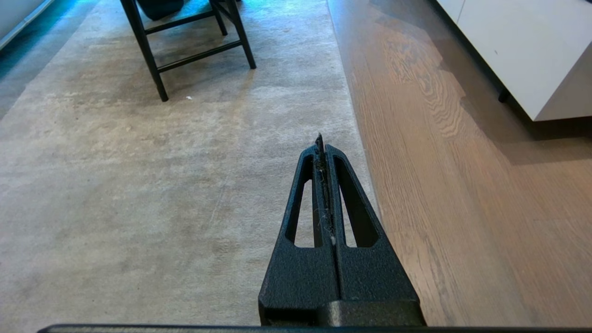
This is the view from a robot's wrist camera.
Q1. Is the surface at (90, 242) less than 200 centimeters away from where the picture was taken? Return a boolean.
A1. True

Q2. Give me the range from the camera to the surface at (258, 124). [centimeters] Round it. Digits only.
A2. 108

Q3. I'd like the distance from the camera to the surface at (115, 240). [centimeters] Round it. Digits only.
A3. 84

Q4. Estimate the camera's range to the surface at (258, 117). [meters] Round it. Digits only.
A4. 1.11

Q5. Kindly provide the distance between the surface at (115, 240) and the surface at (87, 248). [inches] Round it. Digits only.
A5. 3

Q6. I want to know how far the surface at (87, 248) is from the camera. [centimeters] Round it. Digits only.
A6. 84

